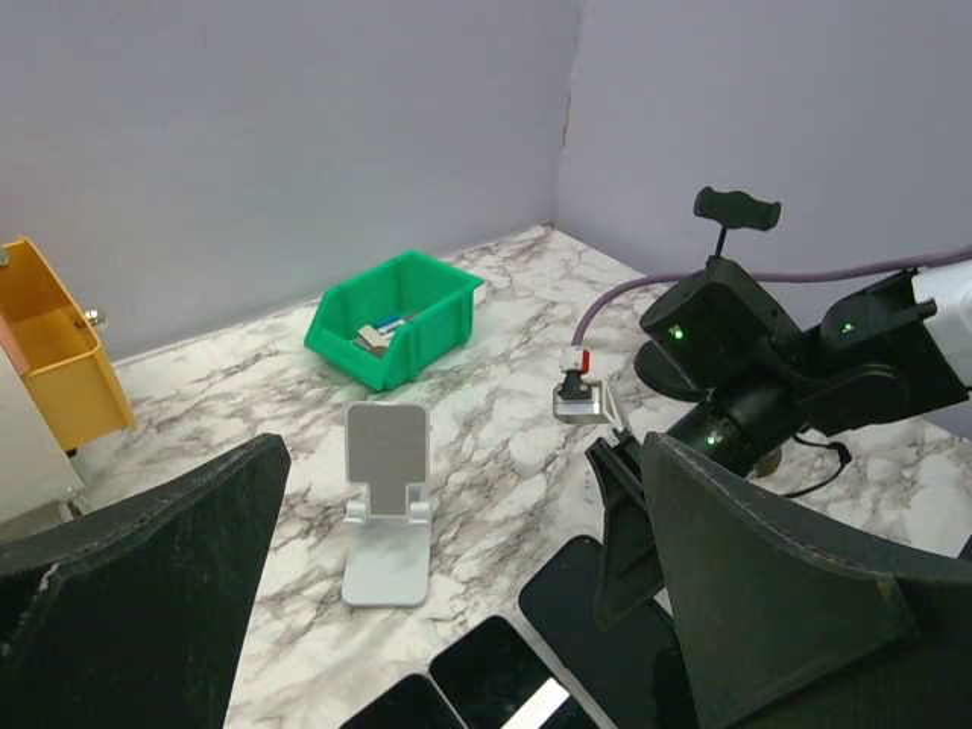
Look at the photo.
The straight-line distance between the gripper tips and the pale grey plastic stand at (386, 433) is three hundred twenty-one millimetres.
The side-to-side move that centers the gripper on the dark phone at (629, 667) is one hundred six millimetres right.
From the look of it, the dark phone at (629, 667) is four hundred twenty-three millimetres from the camera.
